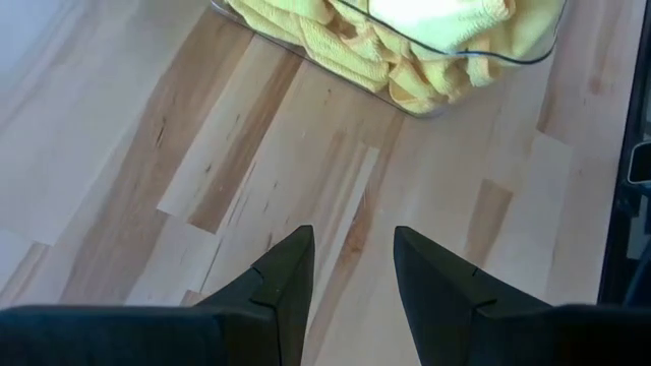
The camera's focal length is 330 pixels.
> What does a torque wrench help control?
How tightly a bolt is turned
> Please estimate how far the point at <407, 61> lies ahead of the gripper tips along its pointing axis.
about 13.8 cm
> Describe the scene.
A dark two-fingered gripper is open above a wooden surface made of light and brown strips. Yellow cloth sits in a clear container at the top of the view. Part of a dark object shows along the right edge.
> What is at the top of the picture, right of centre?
It is a bunched-up yellow cloth in a clear container.
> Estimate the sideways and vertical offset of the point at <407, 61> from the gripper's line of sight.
right by 4.2 cm, up by 5.9 cm
